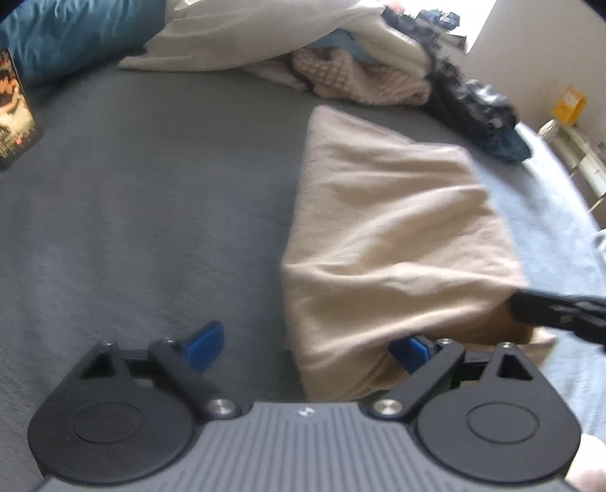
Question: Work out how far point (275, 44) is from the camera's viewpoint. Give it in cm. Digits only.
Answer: 30.7

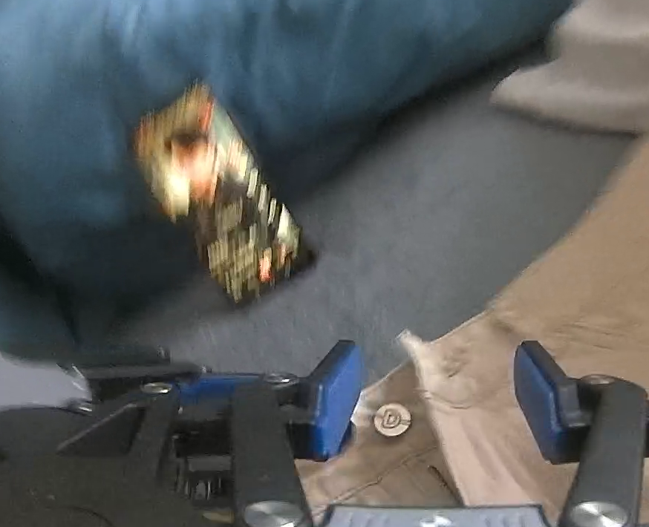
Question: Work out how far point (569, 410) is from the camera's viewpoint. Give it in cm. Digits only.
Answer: 9.3

